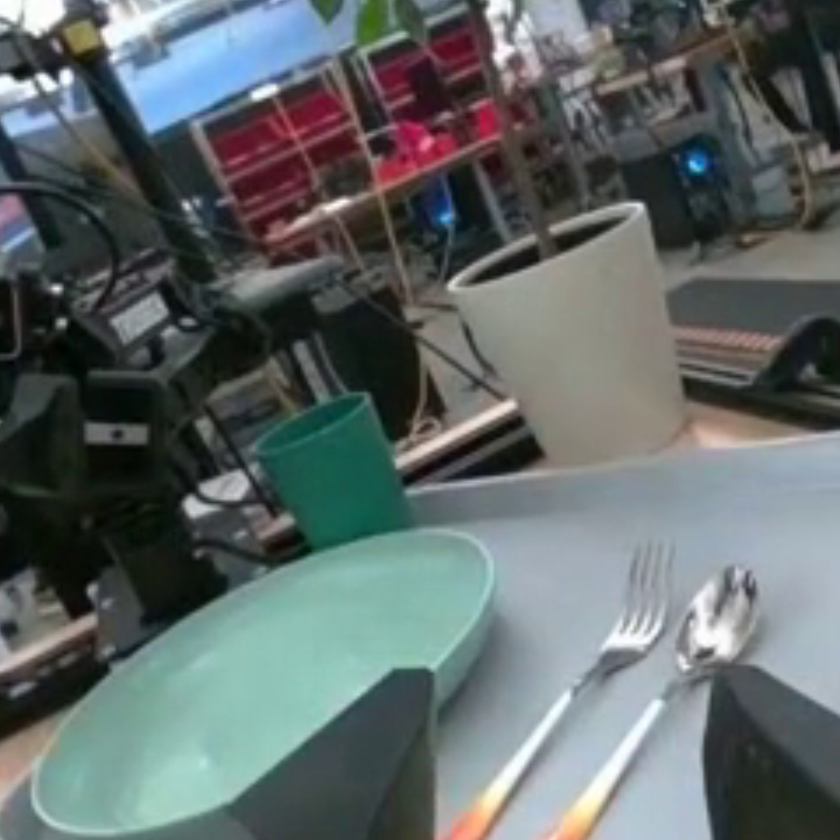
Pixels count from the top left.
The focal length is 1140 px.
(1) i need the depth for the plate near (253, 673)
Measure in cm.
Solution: 64.8
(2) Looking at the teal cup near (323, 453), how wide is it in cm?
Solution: 7.1
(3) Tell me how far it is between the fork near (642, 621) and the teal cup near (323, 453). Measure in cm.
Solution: 25.2
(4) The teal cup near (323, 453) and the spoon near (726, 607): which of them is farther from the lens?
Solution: teal cup
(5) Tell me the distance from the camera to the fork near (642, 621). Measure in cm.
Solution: 51.7
